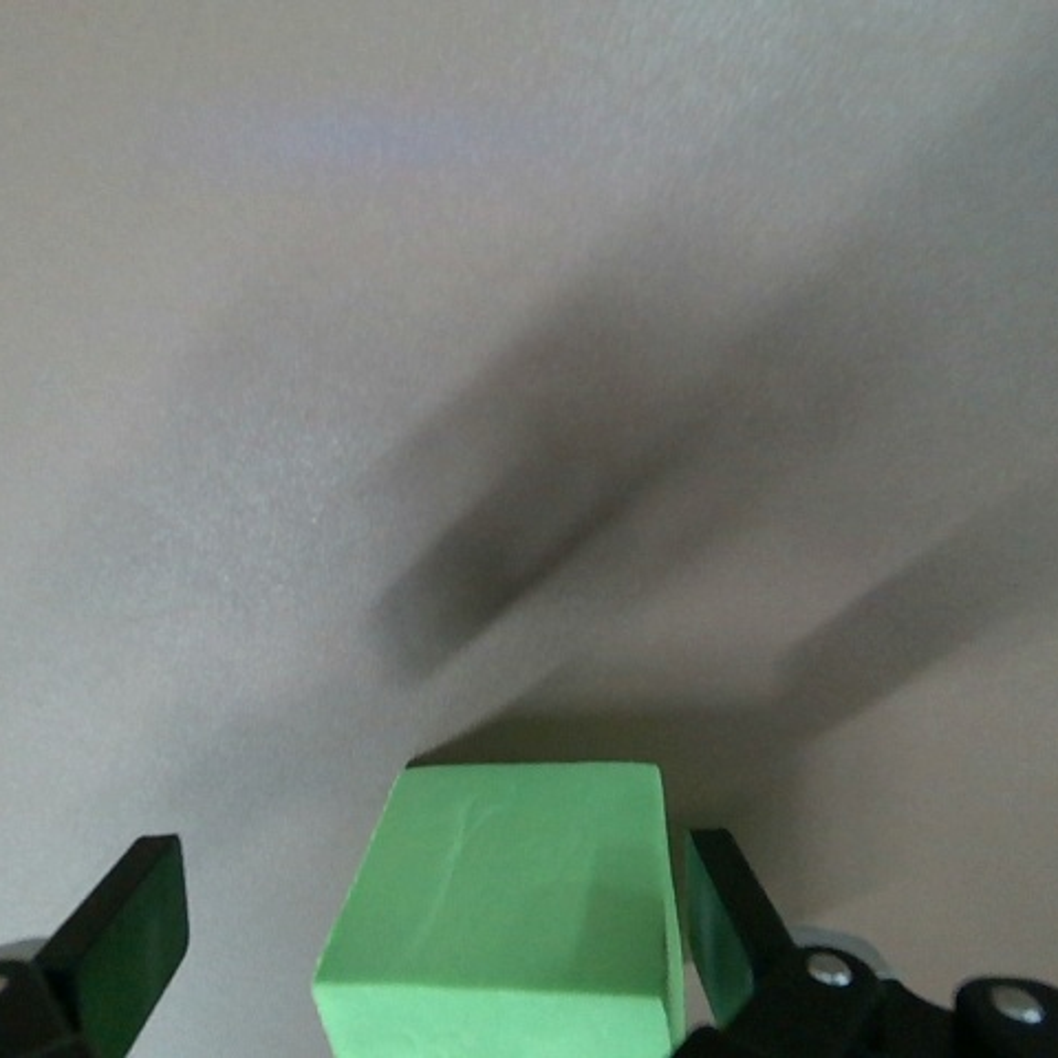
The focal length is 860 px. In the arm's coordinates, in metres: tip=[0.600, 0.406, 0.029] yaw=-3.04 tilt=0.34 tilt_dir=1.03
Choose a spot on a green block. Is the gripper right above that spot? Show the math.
Green block: at (512, 902)
Spot straight below the gripper: (473, 745)
Error right in the picture ≈ 0.016 m
Error up in the picture ≈ -0.004 m
Picture right, in the arm's axes = (cos(yaw), sin(yaw)) = (cos(-3.04), sin(-3.04)) = (-0.995, -0.101)
Picture up, in the arm's axes = (-sin(yaw), cos(yaw)) = (0.101, -0.995)
Move = error right × picture right + error up × picture up = 0.016 × (-0.995, -0.101) + (-0.004) × (0.101, -0.995) = (-0.016, 0.002) m
Goal = tip + move = (0.600, 0.406) + (-0.016, 0.002) = (0.584, 0.408) m
Distance to move = √((-0.016)² + 0.002²) = 0.016 m
Lined up (within 0.02 m)? 0.016 < 0.02, so yes
